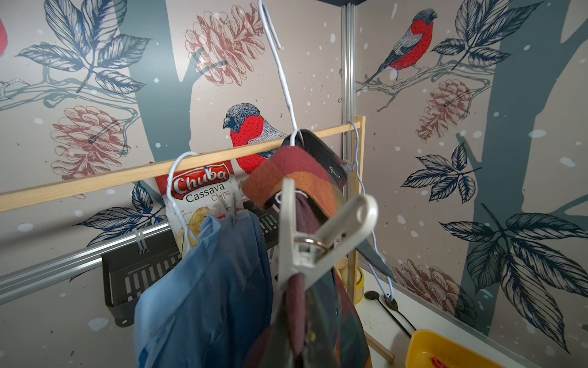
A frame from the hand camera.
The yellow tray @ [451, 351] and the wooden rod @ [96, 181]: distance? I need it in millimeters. 798 millimeters
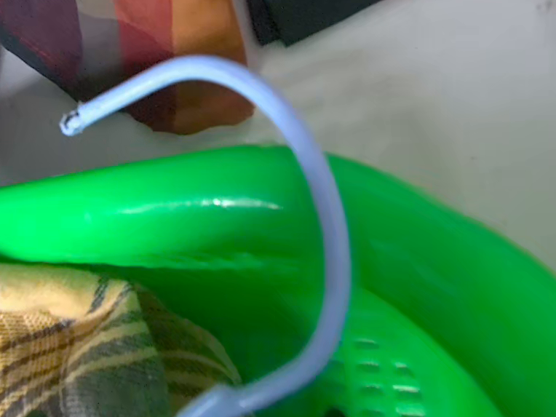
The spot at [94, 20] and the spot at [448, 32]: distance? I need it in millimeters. 130 millimeters
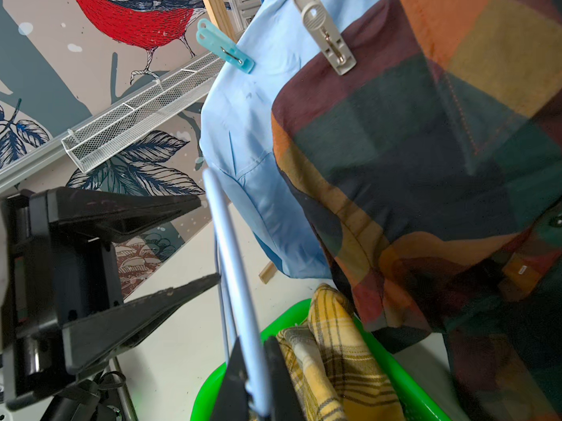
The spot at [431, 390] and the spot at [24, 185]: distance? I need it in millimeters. 796 millimeters
